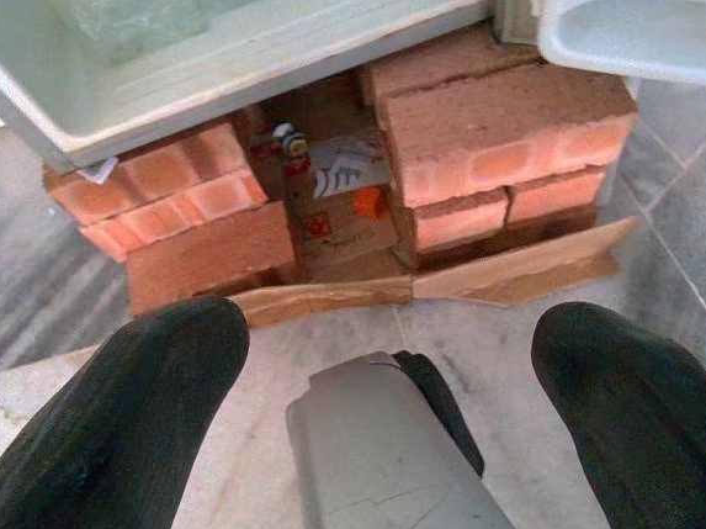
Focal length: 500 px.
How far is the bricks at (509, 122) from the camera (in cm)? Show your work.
Actual size ≈ 10.1 cm
Endpoints: (497, 70), (523, 183)
Apparent size = √((523 − 497)² + (183 − 70)²) = 116 px
Distance = focal length × actual size / apparent size = 500 × 10.1 / 116 = 43.5 cm
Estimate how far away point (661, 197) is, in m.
0.576
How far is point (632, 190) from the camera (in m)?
0.585
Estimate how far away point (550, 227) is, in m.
0.528
